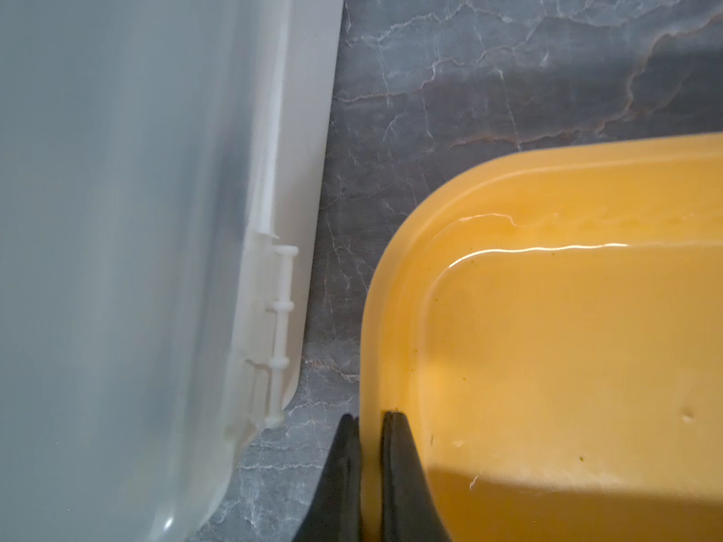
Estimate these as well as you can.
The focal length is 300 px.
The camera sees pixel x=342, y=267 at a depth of 15.6 centimetres.
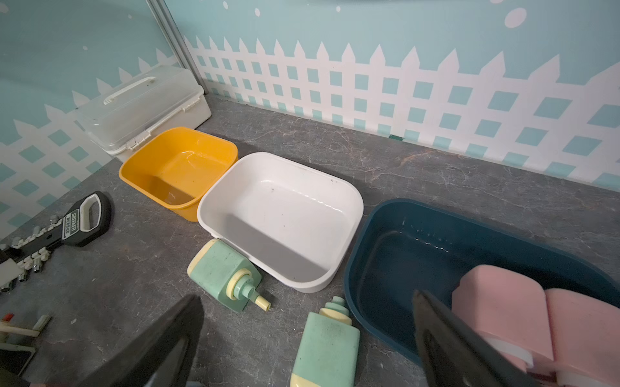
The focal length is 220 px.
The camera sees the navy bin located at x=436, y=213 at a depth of 28.5 centimetres.
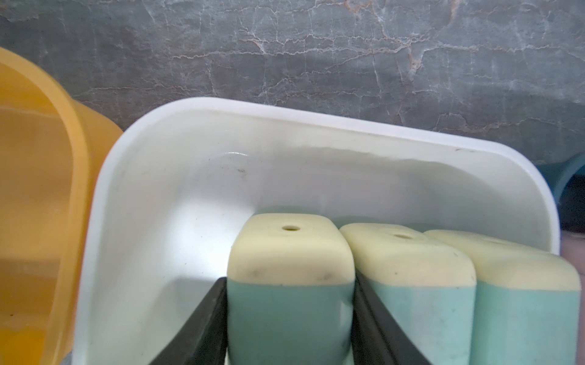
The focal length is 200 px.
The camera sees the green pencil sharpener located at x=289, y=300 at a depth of 7.7 centimetres.
